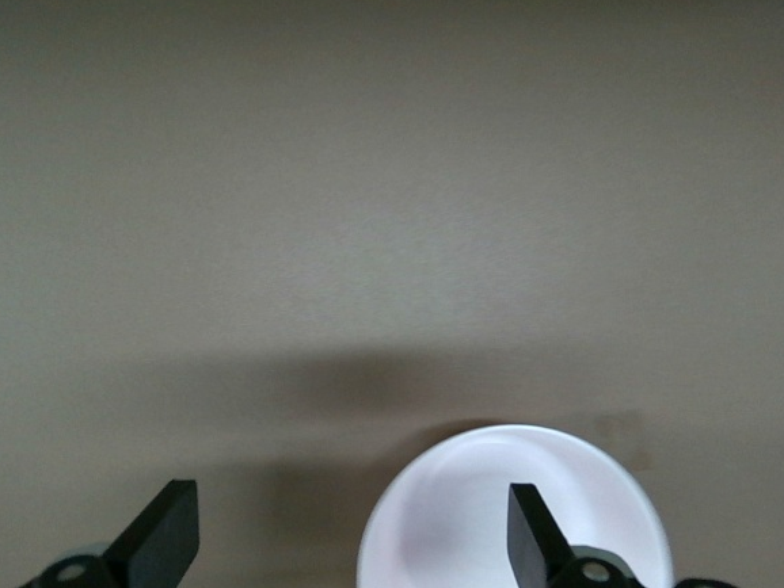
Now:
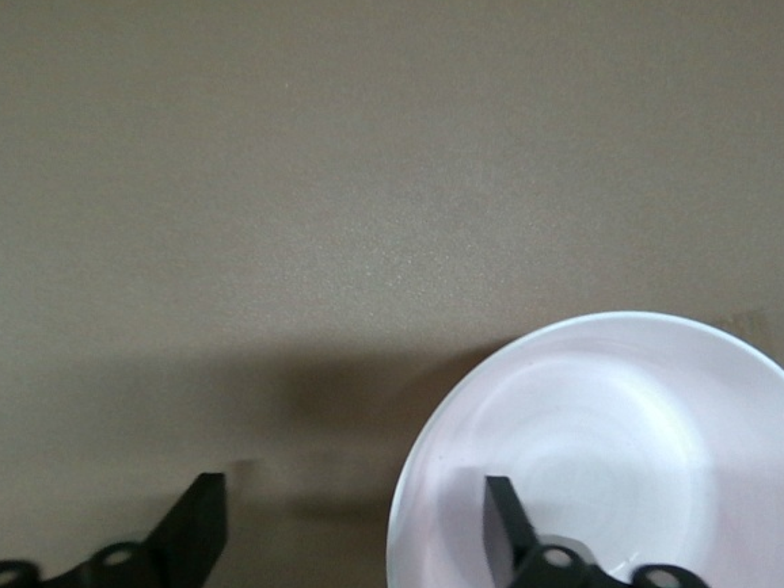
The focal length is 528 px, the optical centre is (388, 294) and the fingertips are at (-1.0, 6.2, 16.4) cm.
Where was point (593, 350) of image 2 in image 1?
[521, 436]
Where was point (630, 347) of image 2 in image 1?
[547, 443]
